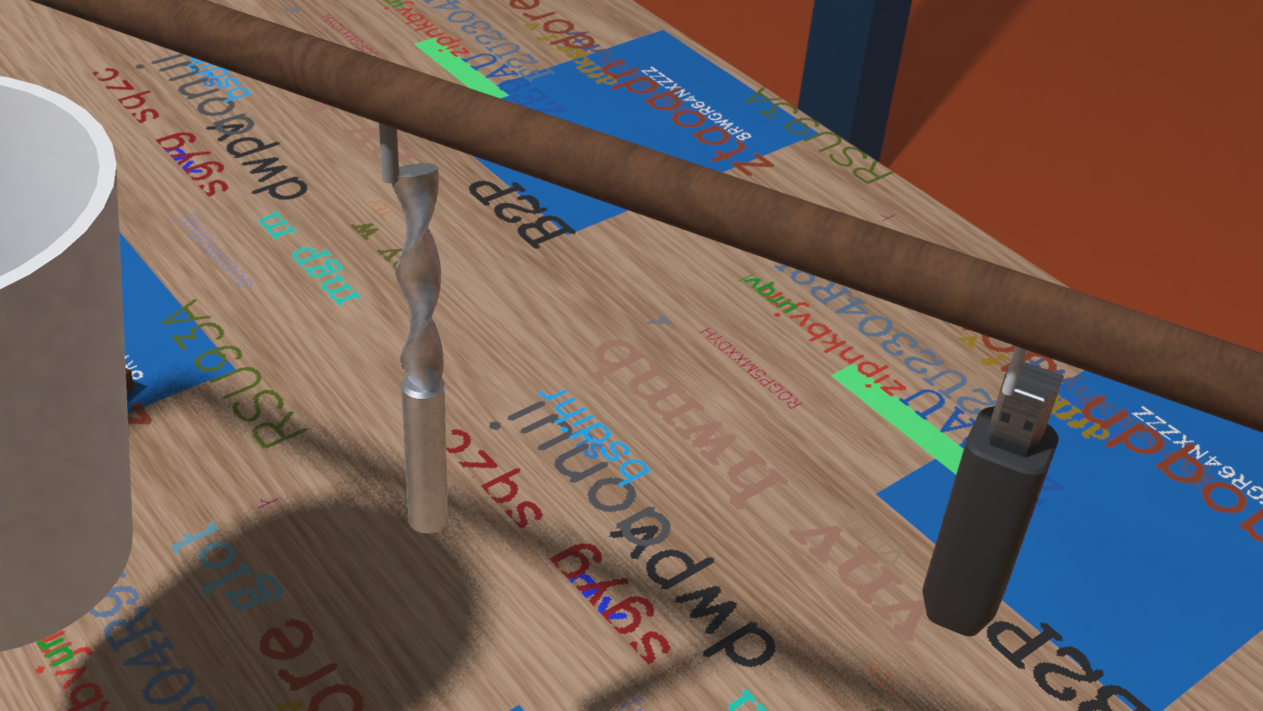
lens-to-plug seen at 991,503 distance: 22.9 centimeters
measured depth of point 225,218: 56.1 centimeters
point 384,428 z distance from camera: 48.0 centimeters
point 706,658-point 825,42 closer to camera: point 706,658
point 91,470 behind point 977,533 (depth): 6.3 centimeters
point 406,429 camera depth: 29.2 centimeters
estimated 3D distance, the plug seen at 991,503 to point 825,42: 162.4 centimeters
